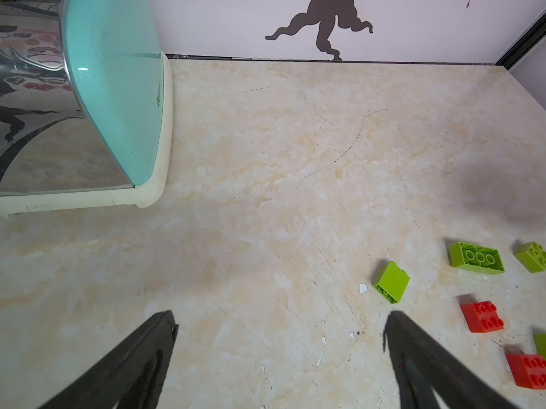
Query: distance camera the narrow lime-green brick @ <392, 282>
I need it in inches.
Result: About 11.6 inches.
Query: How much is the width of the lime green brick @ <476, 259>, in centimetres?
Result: About 3.6 centimetres.
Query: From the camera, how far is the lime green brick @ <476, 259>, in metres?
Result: About 0.323 metres.
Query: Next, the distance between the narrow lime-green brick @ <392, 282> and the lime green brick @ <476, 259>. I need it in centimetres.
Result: About 13.9 centimetres.
